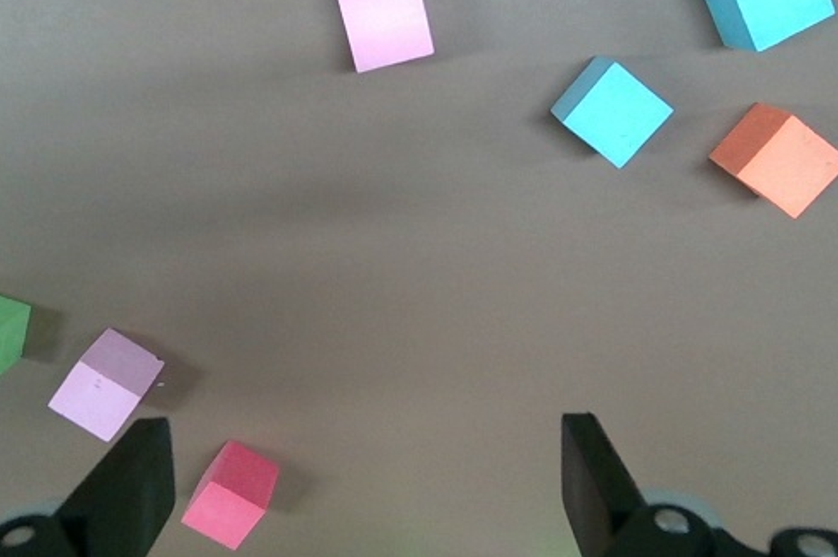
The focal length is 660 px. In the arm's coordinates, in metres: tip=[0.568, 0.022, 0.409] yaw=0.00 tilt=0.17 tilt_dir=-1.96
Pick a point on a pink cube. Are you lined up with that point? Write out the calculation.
Pink cube: at (383, 11)
Going straight down, the gripper lands at: (427, 120)
Error right in the picture: about -0.029 m
Error up in the picture: about 0.092 m
Picture right, in the arm's axes = (cos(yaw), sin(yaw)) = (cos(0.00), sin(0.00)) = (1.000, 0.000)
Picture up, in the arm's axes = (-sin(yaw), cos(yaw)) = (0.000, 1.000)
Move = error right * picture right + error up * picture up = -0.029 * (1.000, 0.000) + 0.092 * (0.000, 1.000) = (-0.029, 0.092) m
New position = tip + move = (0.568, 0.022) + (-0.029, 0.092) = (0.539, 0.114) m
Length of the move = sqrt((-0.029)^2 + 0.092^2) = 0.096 m
Lined up (within 0.02 m)? 0.096 >= 0.02, so no
